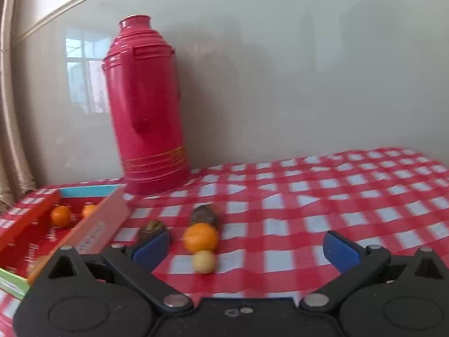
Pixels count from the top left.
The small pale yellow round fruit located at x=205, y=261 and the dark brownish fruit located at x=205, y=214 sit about 7.6 cm from each other.
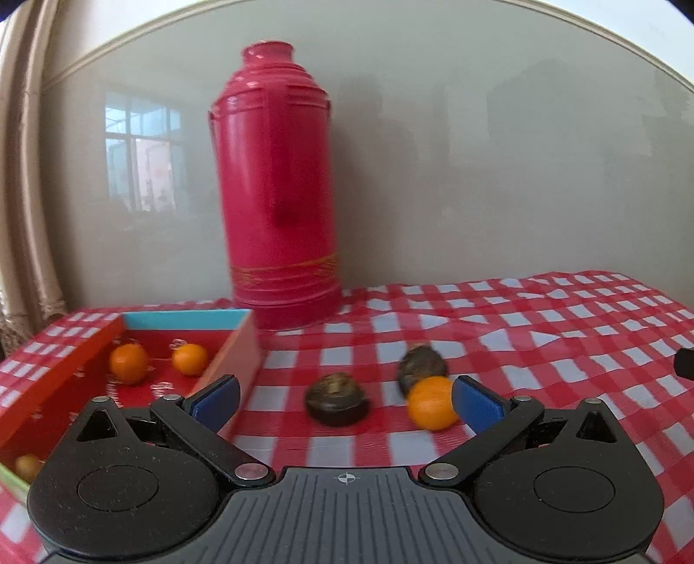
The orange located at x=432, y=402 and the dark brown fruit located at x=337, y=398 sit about 6.5 cm from each other.
